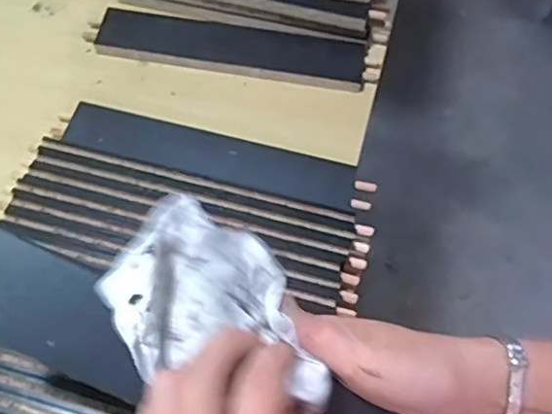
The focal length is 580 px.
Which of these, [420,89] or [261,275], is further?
[420,89]

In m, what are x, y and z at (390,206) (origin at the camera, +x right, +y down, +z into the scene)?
(0.301, 0.000, 1.545)

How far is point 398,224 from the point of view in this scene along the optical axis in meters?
1.536

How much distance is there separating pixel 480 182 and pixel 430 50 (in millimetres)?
453

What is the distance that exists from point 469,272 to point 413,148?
0.369m

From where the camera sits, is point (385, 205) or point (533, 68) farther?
point (533, 68)

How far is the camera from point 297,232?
48.6cm

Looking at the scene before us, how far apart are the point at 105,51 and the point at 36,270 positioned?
0.389 meters

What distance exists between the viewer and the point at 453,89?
1717mm

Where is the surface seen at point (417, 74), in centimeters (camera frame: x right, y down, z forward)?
(40.7, -38.1, 170.8)

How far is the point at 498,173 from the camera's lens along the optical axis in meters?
1.551

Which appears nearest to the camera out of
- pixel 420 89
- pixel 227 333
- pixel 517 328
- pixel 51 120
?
pixel 227 333

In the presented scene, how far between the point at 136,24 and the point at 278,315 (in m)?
0.459

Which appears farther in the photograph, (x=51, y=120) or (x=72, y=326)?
(x=51, y=120)

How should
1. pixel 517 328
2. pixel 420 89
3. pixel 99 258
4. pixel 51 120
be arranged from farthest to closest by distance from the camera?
pixel 420 89, pixel 517 328, pixel 51 120, pixel 99 258

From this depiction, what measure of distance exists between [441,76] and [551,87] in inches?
13.70

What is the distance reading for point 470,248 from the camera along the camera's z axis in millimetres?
1507

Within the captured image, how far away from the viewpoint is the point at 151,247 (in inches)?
11.28

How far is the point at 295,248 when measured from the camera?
480mm

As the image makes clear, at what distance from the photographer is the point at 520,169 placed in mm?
1566

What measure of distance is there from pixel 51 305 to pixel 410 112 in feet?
4.916

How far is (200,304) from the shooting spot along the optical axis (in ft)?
0.949

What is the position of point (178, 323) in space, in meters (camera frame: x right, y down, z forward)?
(-0.050, 0.059, 0.290)
